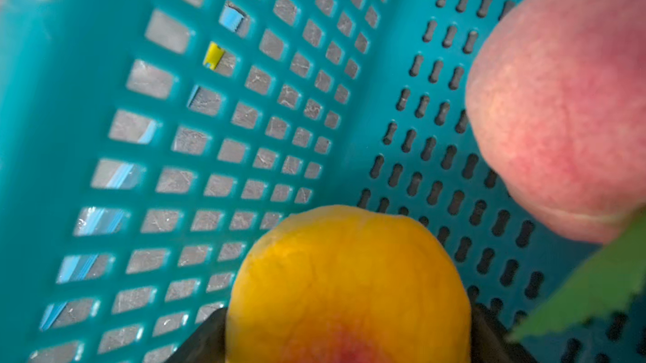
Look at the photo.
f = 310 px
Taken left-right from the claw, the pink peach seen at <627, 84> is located 0.050 meters right.
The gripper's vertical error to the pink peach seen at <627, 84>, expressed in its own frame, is 0.074 meters up.
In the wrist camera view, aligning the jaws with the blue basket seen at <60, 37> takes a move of 0.052 meters left and 0.082 meters up.
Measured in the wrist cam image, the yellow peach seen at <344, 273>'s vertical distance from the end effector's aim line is 0.030 meters up.
